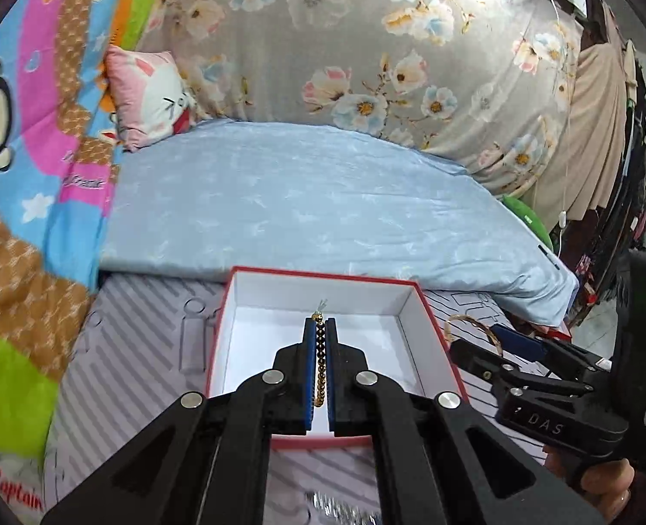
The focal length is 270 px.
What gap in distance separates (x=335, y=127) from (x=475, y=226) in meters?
0.679

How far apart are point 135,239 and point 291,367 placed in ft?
1.150

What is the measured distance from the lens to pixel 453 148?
1011 mm

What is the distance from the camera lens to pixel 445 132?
38.69 inches

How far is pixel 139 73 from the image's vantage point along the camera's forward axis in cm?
46.7

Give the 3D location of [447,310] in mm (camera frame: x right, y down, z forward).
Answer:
(197, 78, 385)

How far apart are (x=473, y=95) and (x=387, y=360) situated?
3.745 ft

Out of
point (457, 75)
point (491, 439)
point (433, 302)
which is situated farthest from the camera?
point (457, 75)

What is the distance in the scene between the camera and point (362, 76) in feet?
2.656

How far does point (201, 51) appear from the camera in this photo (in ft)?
2.132

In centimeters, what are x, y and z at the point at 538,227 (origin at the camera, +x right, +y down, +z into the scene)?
(86.5, -13.4, 79.9)

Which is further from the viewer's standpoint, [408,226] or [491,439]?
[408,226]

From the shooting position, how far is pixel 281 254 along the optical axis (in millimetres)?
362

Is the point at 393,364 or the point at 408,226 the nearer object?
the point at 393,364

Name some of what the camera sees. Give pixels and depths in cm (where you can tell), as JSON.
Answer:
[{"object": "bangle", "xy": [475, 328]}, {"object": "gold bead bracelet", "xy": [320, 364]}, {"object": "open red box", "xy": [377, 342], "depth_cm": 31.7}]

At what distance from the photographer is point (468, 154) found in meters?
1.018

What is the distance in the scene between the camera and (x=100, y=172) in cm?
34.6

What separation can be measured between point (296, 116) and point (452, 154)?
2.324 ft
